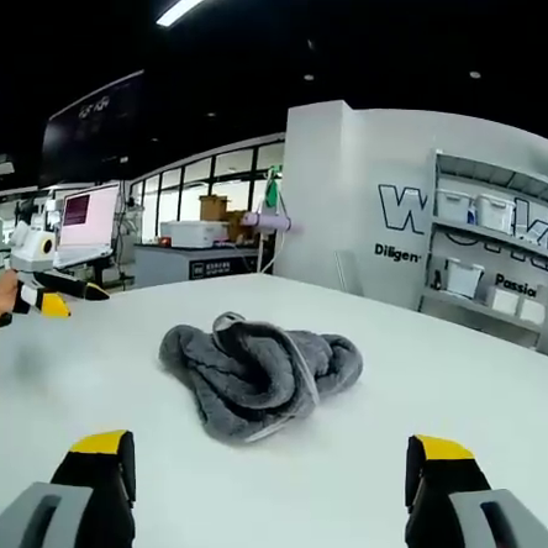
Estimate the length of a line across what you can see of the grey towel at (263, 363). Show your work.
Real size ≈ 14.1 cm
Opposite edges: (240, 316), (291, 419)
Size in pixels = √((291 − 240)² + (419 − 316)²) = 115 px
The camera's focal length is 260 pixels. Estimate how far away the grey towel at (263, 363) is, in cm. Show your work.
Depth = focal length × real size / size in pixels = 260 × 14.1 / 115 = 31.9 cm
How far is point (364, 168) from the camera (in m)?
2.46
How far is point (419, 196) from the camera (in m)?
2.15
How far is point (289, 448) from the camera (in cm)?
25.2
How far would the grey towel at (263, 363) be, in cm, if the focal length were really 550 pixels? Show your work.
Depth = focal length × real size / size in pixels = 550 × 14.1 / 115 = 67.4 cm
